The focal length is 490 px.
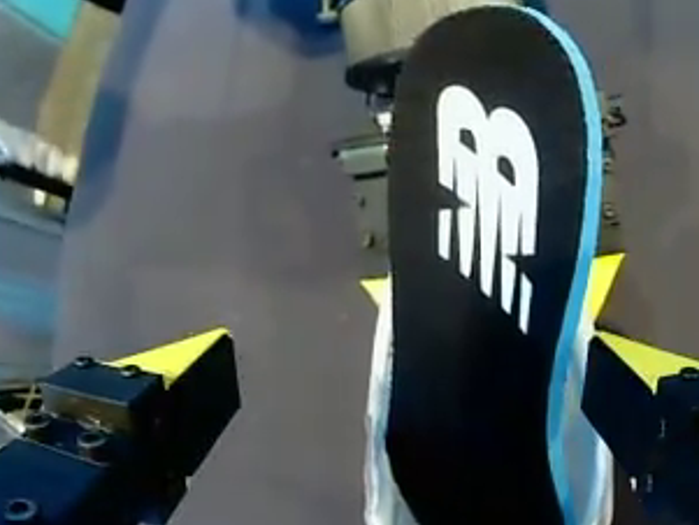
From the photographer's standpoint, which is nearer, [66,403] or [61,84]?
[66,403]

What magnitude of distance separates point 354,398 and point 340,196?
0.124 metres

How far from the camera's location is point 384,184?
0.225m

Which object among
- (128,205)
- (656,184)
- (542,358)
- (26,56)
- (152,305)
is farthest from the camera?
(26,56)

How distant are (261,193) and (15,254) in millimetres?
564

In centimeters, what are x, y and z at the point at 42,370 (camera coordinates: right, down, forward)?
(-52.6, 21.1, 71.2)

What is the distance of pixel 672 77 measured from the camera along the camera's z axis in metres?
0.221

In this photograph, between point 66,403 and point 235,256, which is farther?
point 235,256

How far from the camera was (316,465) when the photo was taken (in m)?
0.288

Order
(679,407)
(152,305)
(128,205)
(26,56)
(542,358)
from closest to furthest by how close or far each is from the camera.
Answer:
(679,407) → (542,358) → (152,305) → (128,205) → (26,56)

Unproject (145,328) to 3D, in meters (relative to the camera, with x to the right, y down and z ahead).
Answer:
(-0.162, 0.058, 0.365)

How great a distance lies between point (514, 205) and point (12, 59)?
2.492 metres

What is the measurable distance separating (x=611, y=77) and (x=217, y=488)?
0.374 m

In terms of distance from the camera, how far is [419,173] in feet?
0.436

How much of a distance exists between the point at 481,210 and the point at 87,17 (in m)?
2.559

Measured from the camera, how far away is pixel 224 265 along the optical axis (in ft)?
1.105

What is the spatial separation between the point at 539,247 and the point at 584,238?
12 mm

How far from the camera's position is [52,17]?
1.897 m

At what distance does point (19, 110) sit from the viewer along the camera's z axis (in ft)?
6.127

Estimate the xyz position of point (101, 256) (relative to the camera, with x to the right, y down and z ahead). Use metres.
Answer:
(-0.223, 0.004, 0.401)

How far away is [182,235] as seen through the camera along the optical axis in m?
0.359

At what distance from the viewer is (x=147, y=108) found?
15.93 inches

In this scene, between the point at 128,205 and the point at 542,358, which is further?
the point at 128,205
